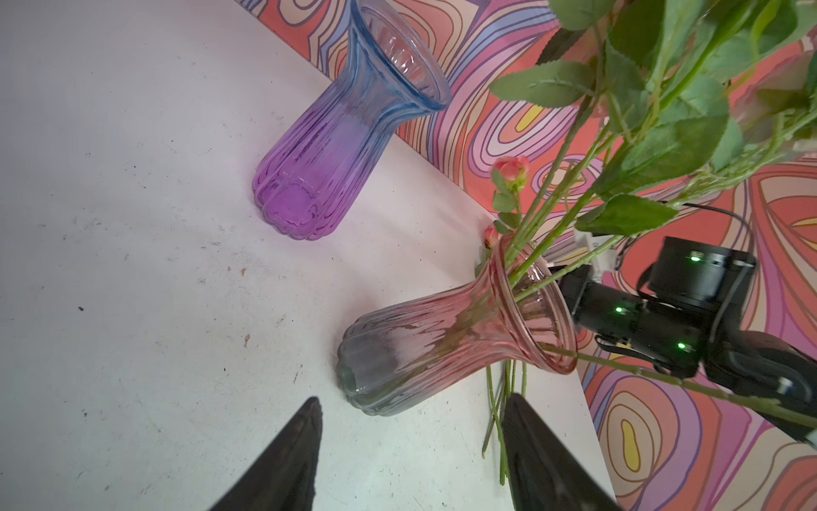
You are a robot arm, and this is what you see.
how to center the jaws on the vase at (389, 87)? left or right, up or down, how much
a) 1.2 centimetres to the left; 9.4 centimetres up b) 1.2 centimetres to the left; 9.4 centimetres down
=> a)
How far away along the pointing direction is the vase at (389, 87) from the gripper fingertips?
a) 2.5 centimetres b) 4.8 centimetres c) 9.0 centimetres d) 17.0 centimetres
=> d)
